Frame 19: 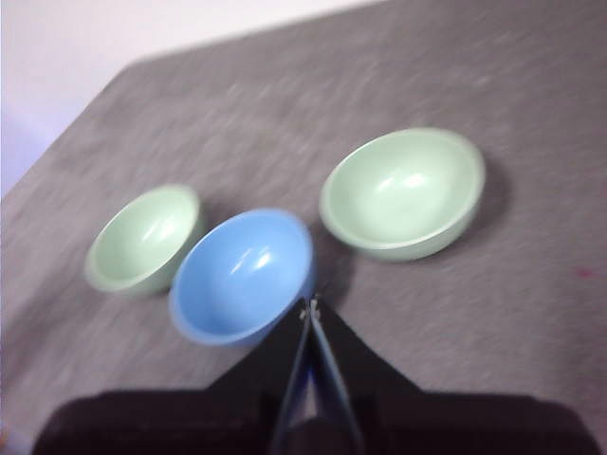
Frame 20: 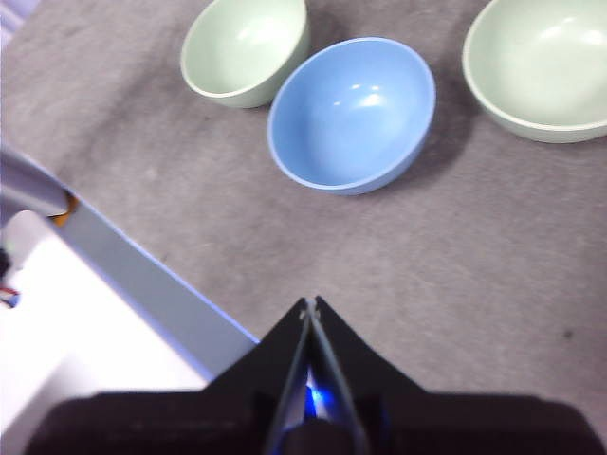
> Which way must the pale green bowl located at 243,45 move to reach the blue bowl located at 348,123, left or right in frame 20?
Right.
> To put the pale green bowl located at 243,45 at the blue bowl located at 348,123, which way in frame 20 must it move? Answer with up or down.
Down.
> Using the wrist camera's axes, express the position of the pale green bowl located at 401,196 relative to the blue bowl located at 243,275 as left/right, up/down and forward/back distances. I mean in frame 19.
Right 0.160 m, up 0.080 m, back 0.010 m.
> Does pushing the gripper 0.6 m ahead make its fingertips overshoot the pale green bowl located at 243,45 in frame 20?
Yes.
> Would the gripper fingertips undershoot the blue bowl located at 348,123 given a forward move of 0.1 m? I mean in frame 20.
Yes.
